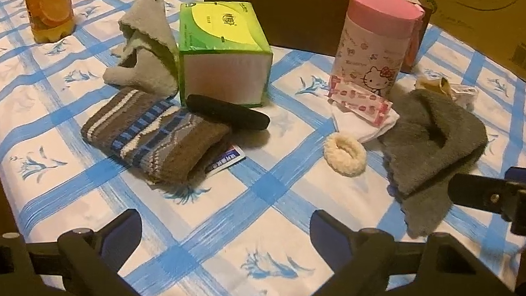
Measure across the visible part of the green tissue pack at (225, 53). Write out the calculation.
Physical size ≈ 9.8 cm
Endpoints: (179, 52), (272, 55)
Size in the image = √((272 - 179)² + (55 - 52)²) = 93 px
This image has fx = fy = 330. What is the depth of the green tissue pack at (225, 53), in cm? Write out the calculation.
Distance from the camera = focal length · physical size / size in the image = 330 · 9.8 / 93 = 34.8 cm
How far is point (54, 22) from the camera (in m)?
0.483
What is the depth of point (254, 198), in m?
0.291
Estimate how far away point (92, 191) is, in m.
0.286
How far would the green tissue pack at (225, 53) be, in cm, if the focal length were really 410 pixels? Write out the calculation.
Distance from the camera = focal length · physical size / size in the image = 410 · 9.8 / 93 = 43.2 cm
